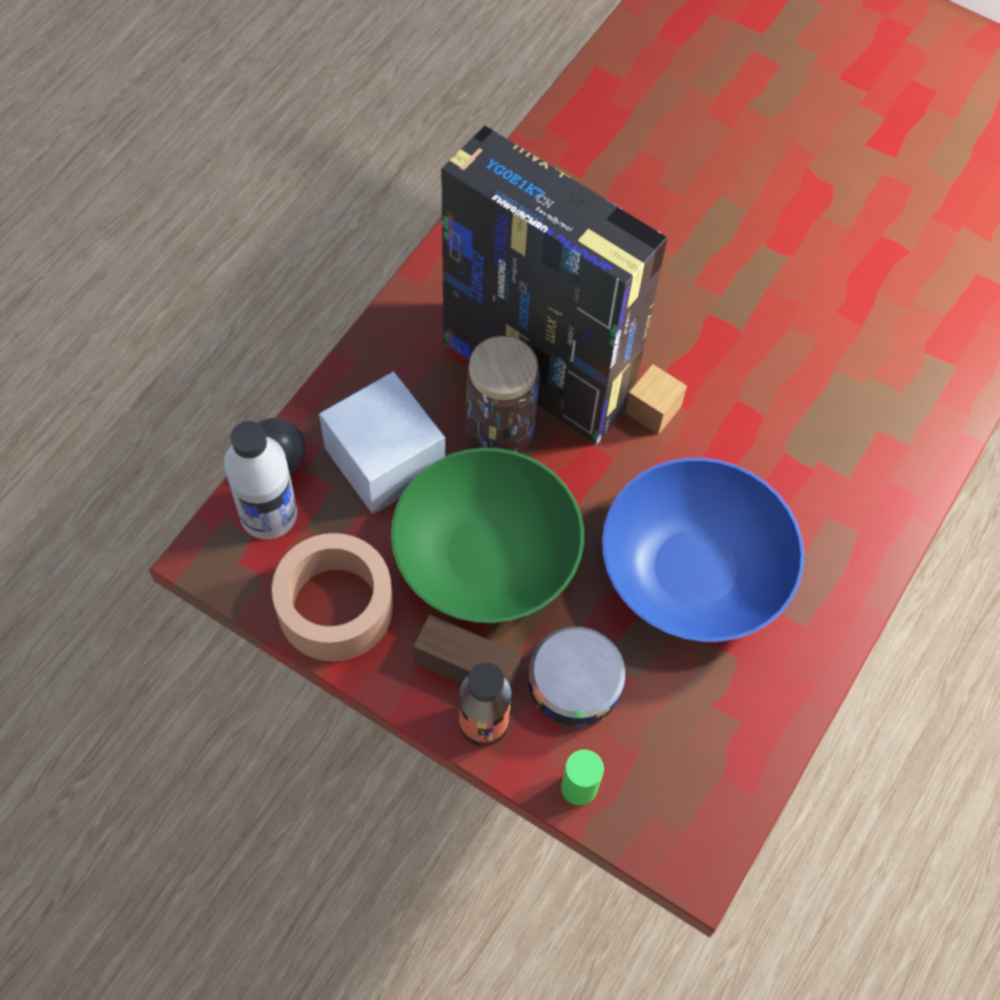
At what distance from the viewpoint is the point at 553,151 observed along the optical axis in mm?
1569

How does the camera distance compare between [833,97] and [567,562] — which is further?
[833,97]

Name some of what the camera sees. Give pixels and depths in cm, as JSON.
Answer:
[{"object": "bowl", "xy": [703, 549], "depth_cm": 135.4}, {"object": "cube", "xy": [655, 399], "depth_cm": 138.4}]

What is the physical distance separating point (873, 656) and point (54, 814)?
1278 mm

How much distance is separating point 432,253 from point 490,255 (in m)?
0.248

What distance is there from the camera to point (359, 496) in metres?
1.373

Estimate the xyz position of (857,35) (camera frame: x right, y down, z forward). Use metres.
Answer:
(0.414, -0.538, 1.658)

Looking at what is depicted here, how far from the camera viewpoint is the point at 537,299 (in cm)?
127.1

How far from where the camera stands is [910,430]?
142.3 cm

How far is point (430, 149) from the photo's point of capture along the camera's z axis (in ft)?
8.851

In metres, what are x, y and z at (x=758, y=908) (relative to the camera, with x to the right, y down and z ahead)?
(0.377, 0.595, 2.085)

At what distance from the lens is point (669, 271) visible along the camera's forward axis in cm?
150.1

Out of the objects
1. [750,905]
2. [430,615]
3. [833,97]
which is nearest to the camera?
[430,615]

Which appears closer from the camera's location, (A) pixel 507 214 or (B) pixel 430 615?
(A) pixel 507 214

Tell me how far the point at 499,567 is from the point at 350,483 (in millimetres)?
168

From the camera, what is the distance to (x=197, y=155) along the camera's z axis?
8.779 feet

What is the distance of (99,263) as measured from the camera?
256.0 centimetres

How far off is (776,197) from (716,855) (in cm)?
71.8
